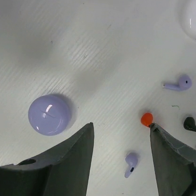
In the photo, the lilac case at pixel [48, 115] is found to the left of the gripper.
By my estimate, the lilac case at pixel [48, 115] is 21.4 centimetres from the camera.
